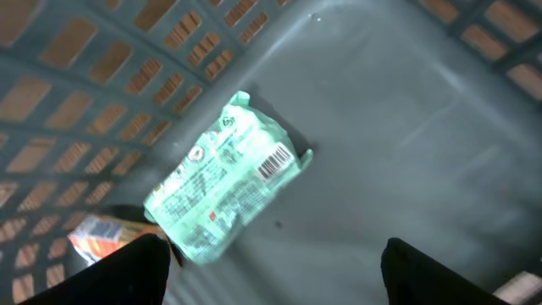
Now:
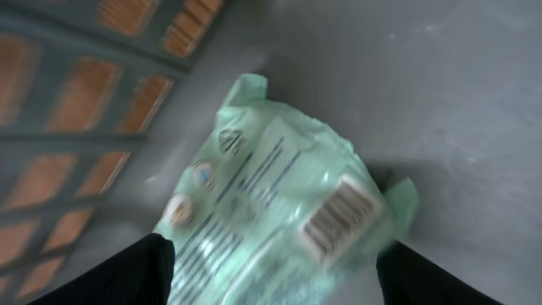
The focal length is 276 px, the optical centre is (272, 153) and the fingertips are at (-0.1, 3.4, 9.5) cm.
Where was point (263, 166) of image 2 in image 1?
[242, 135]
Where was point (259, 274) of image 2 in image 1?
[233, 189]
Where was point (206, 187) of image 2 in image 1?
[212, 143]
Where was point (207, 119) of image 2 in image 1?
[217, 111]
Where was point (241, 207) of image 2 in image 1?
[228, 155]
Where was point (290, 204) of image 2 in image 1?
[253, 155]
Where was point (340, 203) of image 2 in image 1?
[276, 156]
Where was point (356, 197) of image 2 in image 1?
[284, 153]
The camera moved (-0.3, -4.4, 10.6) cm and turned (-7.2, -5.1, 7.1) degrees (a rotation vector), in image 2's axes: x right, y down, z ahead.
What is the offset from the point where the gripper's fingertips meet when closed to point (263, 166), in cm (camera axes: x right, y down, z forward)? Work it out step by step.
In image 1: (242, 135)
Lens distortion: small
With the camera's turn undone = (242, 135) rotated by (7.2, 5.1, -7.1) degrees = (262, 102)
Parallax in y = 102 - 166 = -64 px
Pixels from centre = 102 - 153 = -51 px
Depth = (focal length * move down - pixels from centre * move ahead) / parallax = (276 * (-4.4) - (-51) * 10.6) / (-64) = (-1214.4 - (-540.6)) / (-64) = -673.8 / (-64) = 10.5 cm
Right of the camera = (x - centre x) * depth / focal length = (263 - 272) * 10.5 / 276 = -0.3 cm
Down from the camera = (y - centre y) * depth / focal length = (166 - 153) * 10.5 / 276 = 0.5 cm
Offset = (right, down, depth) - fingertips = (-0.3, 0.5, 10.5) - (-0.1, 3.4, 9.5) = (-0.2, -2.9, 1.0) cm
If I closed now, would that point be between the fingertips? no
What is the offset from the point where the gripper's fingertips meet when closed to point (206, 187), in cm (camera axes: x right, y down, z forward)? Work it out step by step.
In image 1: (212, 143)
Lens distortion: small
With the camera's turn undone = (212, 143) rotated by (7.2, 5.1, -7.1) degrees = (234, 114)
Parallax in y = 114 - 187 = -73 px
Pixels from centre = 114 - 153 = -39 px
Depth = (focal length * move down - pixels from centre * move ahead) / parallax = (276 * (-4.4) - (-39) * 10.6) / (-73) = (-1214.4 - (-413.4)) / (-73) = -801 / (-73) = 11.0 cm
Right of the camera = (x - centre x) * depth / focal length = (206 - 272) * 11.0 / 276 = -2.6 cm
Down from the camera = (y - centre y) * depth / focal length = (187 - 153) * 11.0 / 276 = 1.4 cm
Offset = (right, down, depth) - fingertips = (-2.6, 1.4, 11.0) - (-0.1, 3.4, 9.5) = (-2.5, -2.0, 1.5) cm
If I closed now, would that point be between the fingertips? no
